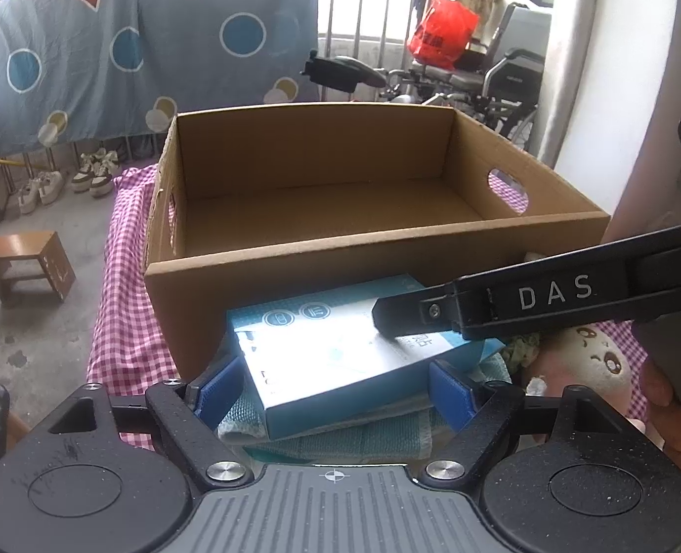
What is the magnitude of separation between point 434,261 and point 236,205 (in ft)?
0.901

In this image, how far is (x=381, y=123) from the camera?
1.392 feet

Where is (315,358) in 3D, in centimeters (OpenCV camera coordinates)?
(-0.9, 3.1, 13.9)

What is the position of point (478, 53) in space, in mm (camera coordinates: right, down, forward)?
(616, -994, 1351)

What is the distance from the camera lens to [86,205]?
1.227m

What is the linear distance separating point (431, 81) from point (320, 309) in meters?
1.453

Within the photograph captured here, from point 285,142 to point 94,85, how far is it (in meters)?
1.444

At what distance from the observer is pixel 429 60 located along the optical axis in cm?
125.6

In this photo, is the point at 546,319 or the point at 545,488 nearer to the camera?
the point at 545,488

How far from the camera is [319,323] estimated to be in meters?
0.157

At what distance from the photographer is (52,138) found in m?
1.228

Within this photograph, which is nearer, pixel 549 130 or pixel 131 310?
pixel 131 310

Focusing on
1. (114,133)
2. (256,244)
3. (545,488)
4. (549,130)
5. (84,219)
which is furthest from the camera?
(114,133)

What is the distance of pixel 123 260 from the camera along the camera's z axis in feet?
0.966

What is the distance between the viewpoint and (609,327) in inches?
12.56

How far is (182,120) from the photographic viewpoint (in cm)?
34.3

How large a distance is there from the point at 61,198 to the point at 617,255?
1.781m
